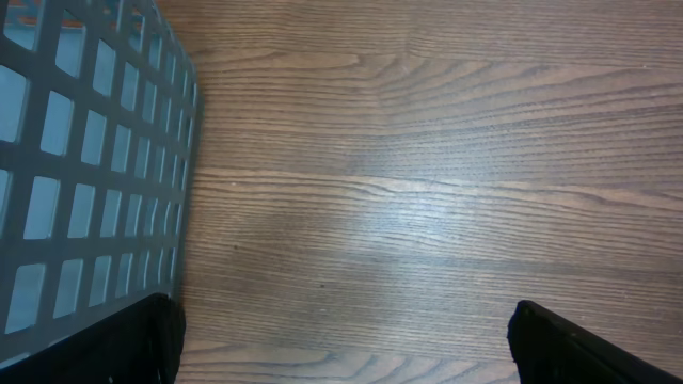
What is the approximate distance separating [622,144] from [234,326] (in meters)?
0.411

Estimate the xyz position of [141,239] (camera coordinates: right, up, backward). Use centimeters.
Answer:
(-13.4, -3.1, -22.9)

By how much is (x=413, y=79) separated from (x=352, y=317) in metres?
0.238

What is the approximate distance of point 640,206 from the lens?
32.6 centimetres

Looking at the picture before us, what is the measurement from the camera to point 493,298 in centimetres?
31.9

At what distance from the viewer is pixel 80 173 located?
0.164 m

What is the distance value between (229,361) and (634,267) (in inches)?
15.22

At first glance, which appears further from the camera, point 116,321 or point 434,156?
point 434,156

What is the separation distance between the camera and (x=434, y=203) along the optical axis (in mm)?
330

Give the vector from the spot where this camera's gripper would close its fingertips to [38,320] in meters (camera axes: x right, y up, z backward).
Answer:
(-0.130, -0.021, -0.052)

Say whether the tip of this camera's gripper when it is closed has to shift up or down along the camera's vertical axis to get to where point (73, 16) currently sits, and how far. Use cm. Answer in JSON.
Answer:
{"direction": "up", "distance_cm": 11.1}

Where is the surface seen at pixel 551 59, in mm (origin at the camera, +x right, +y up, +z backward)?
(208, 135, -344)

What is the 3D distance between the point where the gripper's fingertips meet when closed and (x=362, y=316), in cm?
24.0

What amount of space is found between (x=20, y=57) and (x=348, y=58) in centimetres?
26.9

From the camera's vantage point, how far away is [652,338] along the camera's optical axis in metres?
0.312

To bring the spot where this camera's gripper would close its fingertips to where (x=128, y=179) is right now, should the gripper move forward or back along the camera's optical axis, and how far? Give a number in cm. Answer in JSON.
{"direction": "forward", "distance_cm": 11.2}

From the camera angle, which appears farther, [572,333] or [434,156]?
[434,156]

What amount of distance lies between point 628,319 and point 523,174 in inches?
6.35

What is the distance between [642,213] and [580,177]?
67 mm

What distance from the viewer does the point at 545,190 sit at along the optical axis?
1.081ft

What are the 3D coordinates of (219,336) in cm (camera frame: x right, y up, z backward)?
(-11.6, -13.4, -32.2)

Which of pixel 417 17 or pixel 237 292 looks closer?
pixel 237 292

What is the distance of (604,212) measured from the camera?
0.326 metres

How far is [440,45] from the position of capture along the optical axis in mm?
348

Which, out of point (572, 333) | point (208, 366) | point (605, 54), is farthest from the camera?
point (605, 54)

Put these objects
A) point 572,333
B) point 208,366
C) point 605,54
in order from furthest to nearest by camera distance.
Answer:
point 605,54 → point 208,366 → point 572,333

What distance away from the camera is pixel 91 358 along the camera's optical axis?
0.066 meters
